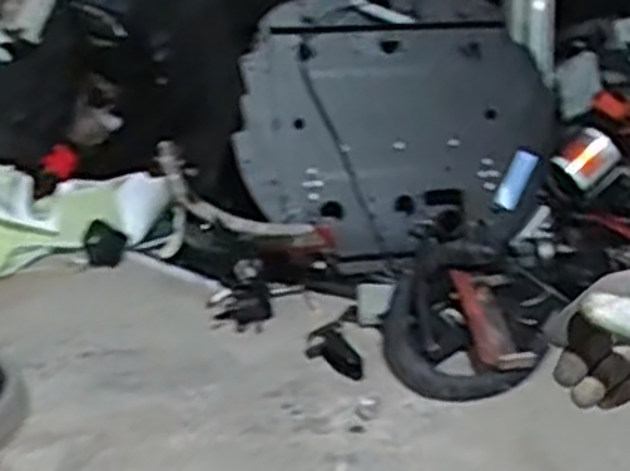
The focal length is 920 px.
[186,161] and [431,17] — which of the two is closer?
[431,17]

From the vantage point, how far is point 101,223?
64.87 inches

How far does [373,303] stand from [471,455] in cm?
29.8

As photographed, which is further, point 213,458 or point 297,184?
point 297,184

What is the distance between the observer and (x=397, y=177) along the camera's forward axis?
57.07 inches

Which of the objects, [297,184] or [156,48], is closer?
[297,184]

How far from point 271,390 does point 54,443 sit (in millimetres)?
323

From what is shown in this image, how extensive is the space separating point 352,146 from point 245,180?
17.6 cm

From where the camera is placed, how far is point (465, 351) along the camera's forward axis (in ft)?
4.352

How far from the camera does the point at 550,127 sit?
4.682ft

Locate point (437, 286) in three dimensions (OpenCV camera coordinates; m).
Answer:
(0.185, 0.076, 1.377)

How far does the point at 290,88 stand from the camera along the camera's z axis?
1.425 meters

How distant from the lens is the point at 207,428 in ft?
4.340

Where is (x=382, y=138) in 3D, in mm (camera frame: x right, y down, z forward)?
(107, -152, 1446)

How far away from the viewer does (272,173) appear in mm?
1442

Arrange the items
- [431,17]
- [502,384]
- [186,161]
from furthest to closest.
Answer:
[186,161] > [431,17] > [502,384]

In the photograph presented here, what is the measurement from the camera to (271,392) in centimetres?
136.5

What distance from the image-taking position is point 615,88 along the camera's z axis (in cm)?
138.1

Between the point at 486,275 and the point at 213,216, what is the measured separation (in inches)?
17.53

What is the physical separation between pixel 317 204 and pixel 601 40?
50.1 cm

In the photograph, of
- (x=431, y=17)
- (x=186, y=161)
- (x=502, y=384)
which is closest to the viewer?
(x=502, y=384)

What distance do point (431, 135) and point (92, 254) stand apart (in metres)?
0.653

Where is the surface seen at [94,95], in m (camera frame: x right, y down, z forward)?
(-0.455, -0.288, 1.908)
